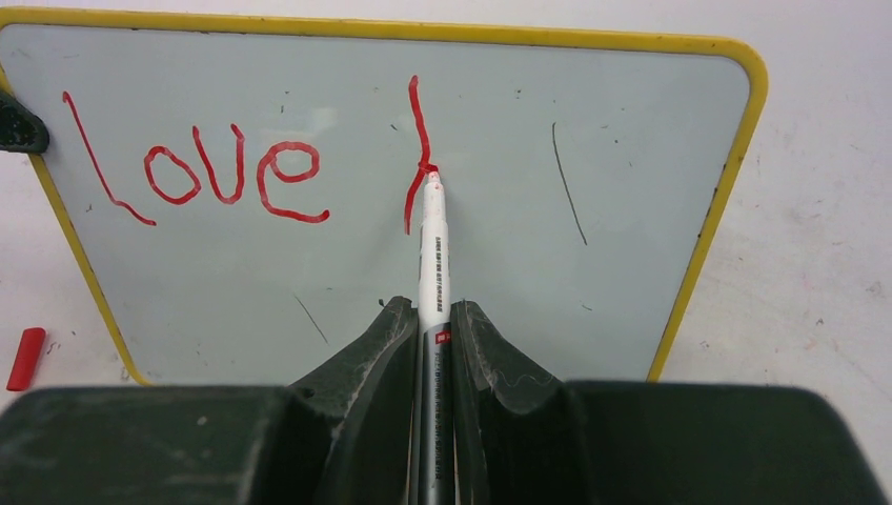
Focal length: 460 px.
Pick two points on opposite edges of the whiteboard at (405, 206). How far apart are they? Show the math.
Real span ≈ 29.6 cm
Edge pixels: (48, 194), (718, 217)
Span in pixels = √((718 - 48)² + (217 - 194)²) = 670 px
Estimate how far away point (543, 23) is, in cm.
47.7
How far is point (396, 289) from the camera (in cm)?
22.4
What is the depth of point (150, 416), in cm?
3.1
